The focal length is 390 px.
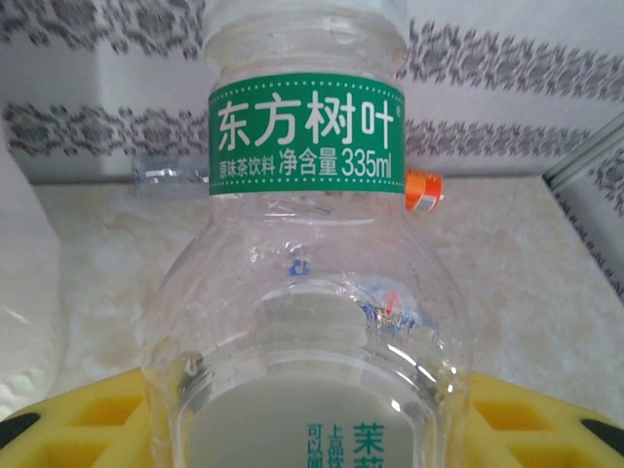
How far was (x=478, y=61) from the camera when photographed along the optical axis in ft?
1.519

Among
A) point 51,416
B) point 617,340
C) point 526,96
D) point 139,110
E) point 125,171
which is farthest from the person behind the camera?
point 617,340

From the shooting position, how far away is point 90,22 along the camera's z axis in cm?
30.9

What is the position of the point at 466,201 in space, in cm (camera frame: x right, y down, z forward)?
(26.9, -6.0, 63.9)

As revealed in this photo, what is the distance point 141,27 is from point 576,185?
80.7 cm

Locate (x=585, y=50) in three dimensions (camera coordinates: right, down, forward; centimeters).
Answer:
(36.4, -24.3, 49.3)

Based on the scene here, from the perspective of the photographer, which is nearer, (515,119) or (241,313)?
(241,313)

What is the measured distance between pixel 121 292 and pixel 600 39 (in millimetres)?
651

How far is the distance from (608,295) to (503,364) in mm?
286

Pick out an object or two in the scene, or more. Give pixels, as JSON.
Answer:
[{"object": "green-labelled bottle", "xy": [307, 292]}]

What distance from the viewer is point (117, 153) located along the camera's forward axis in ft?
1.432

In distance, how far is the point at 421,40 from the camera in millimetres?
412

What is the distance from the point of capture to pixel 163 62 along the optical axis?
357 millimetres

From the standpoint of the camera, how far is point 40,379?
0.298 metres

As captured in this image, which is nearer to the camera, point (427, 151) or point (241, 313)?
point (241, 313)

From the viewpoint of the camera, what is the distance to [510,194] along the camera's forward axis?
0.685 m

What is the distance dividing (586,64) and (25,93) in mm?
671

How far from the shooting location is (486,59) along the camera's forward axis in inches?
18.23
